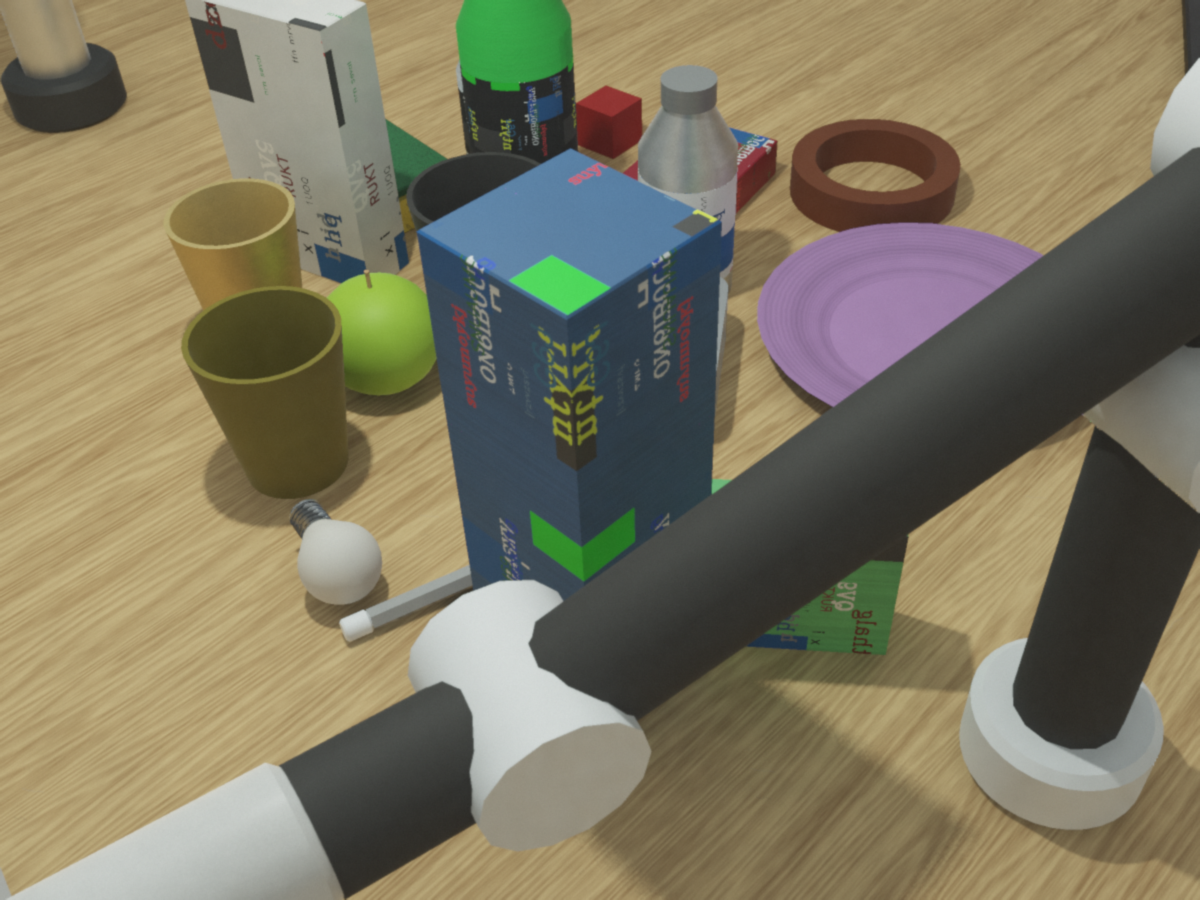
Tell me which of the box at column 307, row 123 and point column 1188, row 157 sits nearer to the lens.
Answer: Point column 1188, row 157
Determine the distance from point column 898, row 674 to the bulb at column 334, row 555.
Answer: 24.9 centimetres
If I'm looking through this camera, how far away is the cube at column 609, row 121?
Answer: 83.8 centimetres
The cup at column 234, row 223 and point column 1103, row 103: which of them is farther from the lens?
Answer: Point column 1103, row 103
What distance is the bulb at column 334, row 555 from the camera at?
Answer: 55.1 centimetres
